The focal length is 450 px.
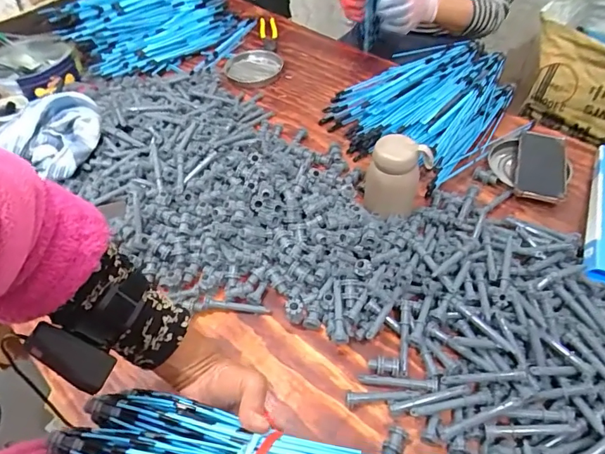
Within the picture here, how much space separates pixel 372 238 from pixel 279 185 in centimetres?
18.3

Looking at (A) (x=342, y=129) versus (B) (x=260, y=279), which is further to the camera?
(A) (x=342, y=129)

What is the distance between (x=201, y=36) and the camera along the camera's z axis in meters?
1.208

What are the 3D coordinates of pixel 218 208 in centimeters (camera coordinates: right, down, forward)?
(-13.3, -2.9, 71.9)

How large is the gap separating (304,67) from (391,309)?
2.422 ft

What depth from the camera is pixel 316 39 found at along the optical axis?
122.2cm

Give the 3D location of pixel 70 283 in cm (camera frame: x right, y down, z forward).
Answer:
(-17.7, 4.3, 34.6)

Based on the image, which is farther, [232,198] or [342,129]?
[342,129]

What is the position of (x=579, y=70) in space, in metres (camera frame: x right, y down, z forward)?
(0.768, -0.432, 1.258)

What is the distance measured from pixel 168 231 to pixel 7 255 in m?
0.434

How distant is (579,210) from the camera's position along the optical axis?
2.513 feet

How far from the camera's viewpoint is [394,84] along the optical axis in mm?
896

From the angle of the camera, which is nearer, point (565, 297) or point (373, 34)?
point (565, 297)

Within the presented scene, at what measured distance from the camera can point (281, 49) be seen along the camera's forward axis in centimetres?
120.2

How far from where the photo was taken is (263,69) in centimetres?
113.2

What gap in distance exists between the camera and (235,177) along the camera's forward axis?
759 millimetres

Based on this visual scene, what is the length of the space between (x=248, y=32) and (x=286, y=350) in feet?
3.171

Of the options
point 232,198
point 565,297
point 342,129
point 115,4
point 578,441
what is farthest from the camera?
point 115,4

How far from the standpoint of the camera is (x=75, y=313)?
375 millimetres

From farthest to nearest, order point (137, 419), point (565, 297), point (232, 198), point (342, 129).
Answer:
1. point (342, 129)
2. point (232, 198)
3. point (565, 297)
4. point (137, 419)

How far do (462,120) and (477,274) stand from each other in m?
0.344

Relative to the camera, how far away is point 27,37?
115.4 cm

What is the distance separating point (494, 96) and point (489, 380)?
607 millimetres
